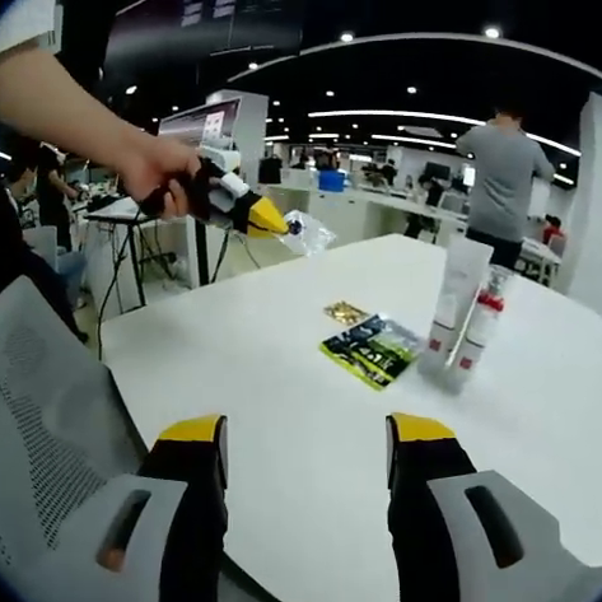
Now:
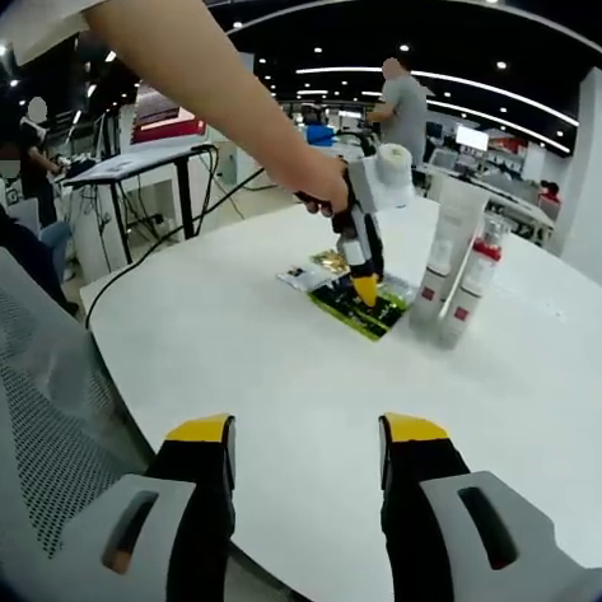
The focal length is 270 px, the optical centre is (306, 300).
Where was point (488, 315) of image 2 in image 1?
[494, 360]
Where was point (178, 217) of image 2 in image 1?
[193, 259]
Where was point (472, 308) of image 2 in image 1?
[477, 357]
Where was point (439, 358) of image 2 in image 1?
[445, 403]
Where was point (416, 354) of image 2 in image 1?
[422, 402]
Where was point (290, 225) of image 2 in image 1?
[303, 277]
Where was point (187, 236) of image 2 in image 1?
[203, 281]
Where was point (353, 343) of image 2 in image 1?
[359, 391]
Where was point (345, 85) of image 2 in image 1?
[356, 129]
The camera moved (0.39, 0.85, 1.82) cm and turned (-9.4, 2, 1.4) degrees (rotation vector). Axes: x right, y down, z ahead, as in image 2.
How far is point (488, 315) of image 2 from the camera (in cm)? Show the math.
Match in image 1: (494, 360)
Lens distortion: too large to triangulate
Estimated depth ≈ 37.1 cm
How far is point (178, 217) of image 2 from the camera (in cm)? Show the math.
Match in image 1: (193, 259)
Lens distortion: too large to triangulate
Estimated depth ≈ 181.0 cm
